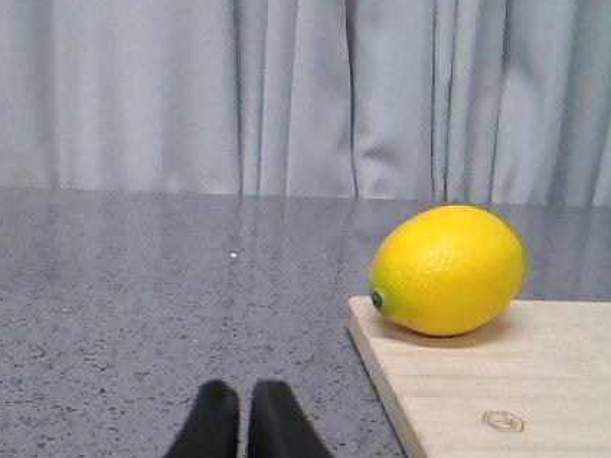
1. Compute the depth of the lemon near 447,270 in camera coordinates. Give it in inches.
14in
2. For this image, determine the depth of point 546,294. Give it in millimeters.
519mm
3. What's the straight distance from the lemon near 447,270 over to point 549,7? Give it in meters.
0.47m
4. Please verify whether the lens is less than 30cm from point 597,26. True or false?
false
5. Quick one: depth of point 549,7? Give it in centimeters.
72cm
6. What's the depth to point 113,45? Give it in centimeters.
70cm
